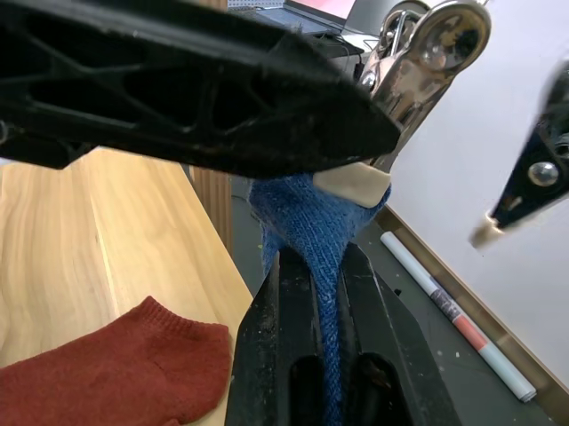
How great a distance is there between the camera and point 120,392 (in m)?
0.22

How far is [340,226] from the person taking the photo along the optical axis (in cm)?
8.2

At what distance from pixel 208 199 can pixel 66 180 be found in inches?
6.48

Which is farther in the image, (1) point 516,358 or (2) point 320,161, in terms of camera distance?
(1) point 516,358

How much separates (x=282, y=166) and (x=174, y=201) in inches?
13.22

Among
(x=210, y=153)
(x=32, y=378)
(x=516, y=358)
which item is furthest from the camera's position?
(x=516, y=358)

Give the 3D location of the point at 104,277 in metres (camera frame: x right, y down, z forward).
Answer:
(-0.156, 0.056, 0.295)

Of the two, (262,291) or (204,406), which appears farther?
(204,406)

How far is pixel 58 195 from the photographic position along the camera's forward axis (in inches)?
14.59

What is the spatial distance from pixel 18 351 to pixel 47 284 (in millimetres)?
60

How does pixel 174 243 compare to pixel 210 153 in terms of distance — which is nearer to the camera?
pixel 210 153

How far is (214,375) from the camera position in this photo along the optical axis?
23.5 centimetres

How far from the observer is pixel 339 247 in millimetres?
77

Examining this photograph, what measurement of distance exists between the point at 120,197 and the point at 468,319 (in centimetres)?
106.3

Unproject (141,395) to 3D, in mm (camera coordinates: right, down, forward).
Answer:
(-92, 118, 219)

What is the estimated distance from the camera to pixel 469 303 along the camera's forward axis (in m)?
1.06

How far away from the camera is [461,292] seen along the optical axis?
3.555ft

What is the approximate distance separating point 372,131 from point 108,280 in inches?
11.44

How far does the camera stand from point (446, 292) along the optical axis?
3.688 ft

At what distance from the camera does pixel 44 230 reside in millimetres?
330

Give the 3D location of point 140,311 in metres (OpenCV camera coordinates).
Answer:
(-0.110, 0.076, 0.262)

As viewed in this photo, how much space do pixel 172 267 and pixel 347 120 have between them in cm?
27.6

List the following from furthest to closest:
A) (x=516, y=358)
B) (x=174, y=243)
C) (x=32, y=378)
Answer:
(x=516, y=358) → (x=174, y=243) → (x=32, y=378)
